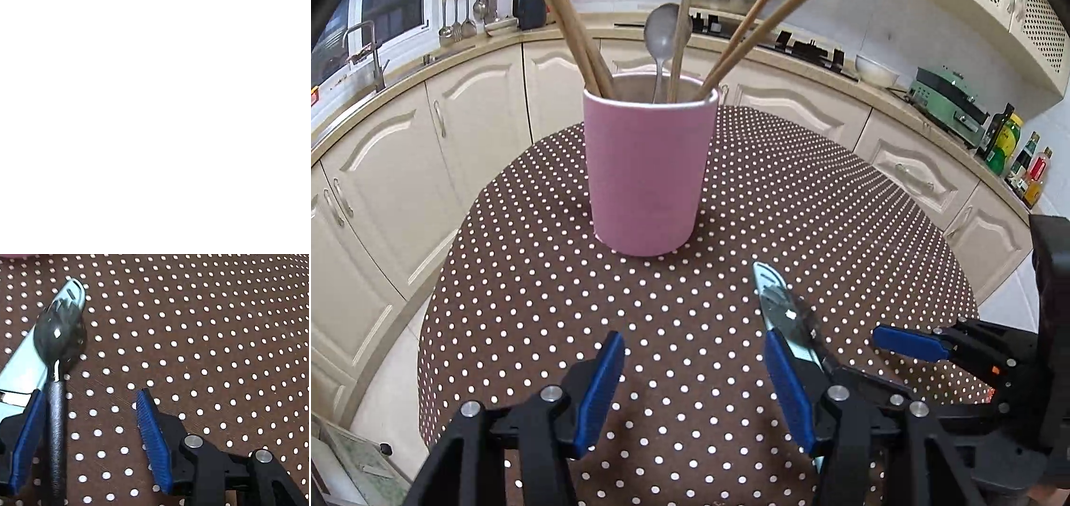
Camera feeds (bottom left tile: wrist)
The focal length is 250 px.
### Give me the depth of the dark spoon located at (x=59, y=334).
about 5.4in

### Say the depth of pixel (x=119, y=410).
about 5.4in

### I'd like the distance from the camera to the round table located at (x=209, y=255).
about 8.2in

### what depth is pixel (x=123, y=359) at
about 5.9in

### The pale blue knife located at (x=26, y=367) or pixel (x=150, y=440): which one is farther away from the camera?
the pale blue knife located at (x=26, y=367)

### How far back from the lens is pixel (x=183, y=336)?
about 6.5in

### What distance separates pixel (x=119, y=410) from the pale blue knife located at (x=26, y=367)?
about 2.4in

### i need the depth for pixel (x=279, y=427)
about 5.9in

